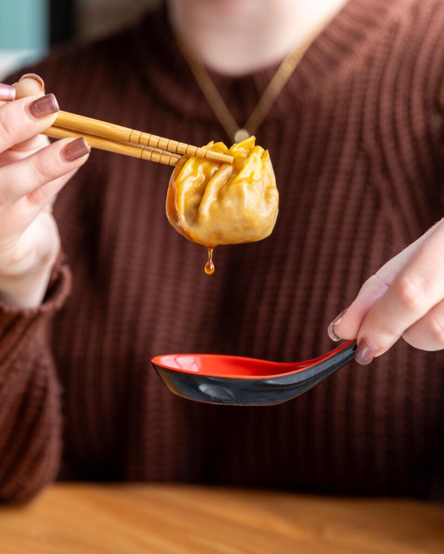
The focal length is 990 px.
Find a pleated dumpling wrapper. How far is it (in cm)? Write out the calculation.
Pixel: (224, 197)
Edge pixels: (167, 215), (275, 179)
Apparent span = √((275 − 167)² + (215 − 179)²) = 114 px
True span ≈ 4.6 cm
Depth = focal length × true span ÷ apparent span = 990 × 4.6 ÷ 114 = 39.9 cm
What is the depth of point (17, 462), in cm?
54.5
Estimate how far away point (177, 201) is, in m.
0.403
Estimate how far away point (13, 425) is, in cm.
54.6
